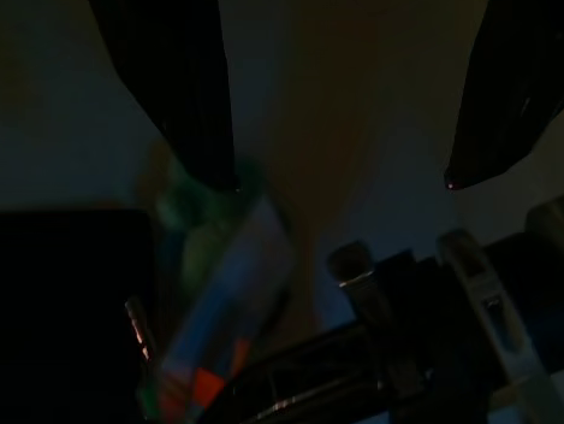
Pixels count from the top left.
> how about pixel <456, 151>, is it farther than 5 cm from the camera
Answer yes or no.
Yes
> What's the range from the camera to pixel <333, 392>? I need it in centimetres. Number only.
16.0
> how far away is pixel <324, 407> from the camera in this shot
I need it in centimetres. Number only.
16.1
> Give the depth of pixel <461, 131> relative to the camera. I need it in centimetres. Number only.
10.2
> whats closer to the camera pixel <523, 111> or pixel <289, 365>
pixel <523, 111>
> Pixel <327, 416> and pixel <461, 131>: distance? I need it in centimetres. Number only.
11.0
